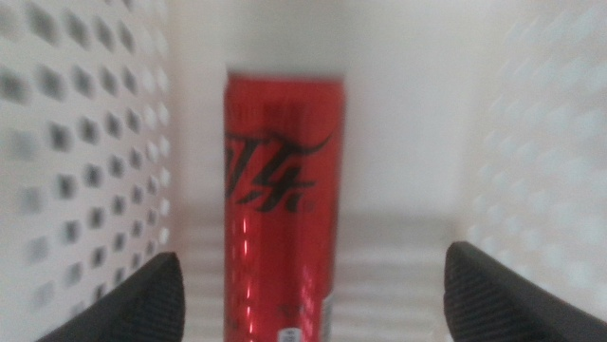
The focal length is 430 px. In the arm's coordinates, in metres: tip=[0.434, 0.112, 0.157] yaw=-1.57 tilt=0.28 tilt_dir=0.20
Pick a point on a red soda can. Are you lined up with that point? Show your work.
Red soda can: at (283, 204)
Spot straight below the gripper: (325, 225)
Error right in the image ≈ -0.016 m
Error up in the image ≈ 0.011 m
Image right, in the arm's axes = (cos(yaw), sin(yaw)) = (cos(-1.57), sin(-1.57)) = (0.001, -1.000)
Image up, in the arm's axes = (-sin(yaw), cos(yaw)) = (1.000, 0.001)
Move = error right * image right + error up * image up = -0.016 * (0.001, -1.000) + 0.011 * (1.000, 0.001) = (0.011, 0.016) m
Goal = tip + move = (0.434, 0.112) + (0.011, 0.016) = (0.445, 0.128) m
Length of the move = sqrt(0.011^2 + 0.016^2) = 0.019 m
Lined up (within 0.02 m)? 0.019 < 0.02, so yes
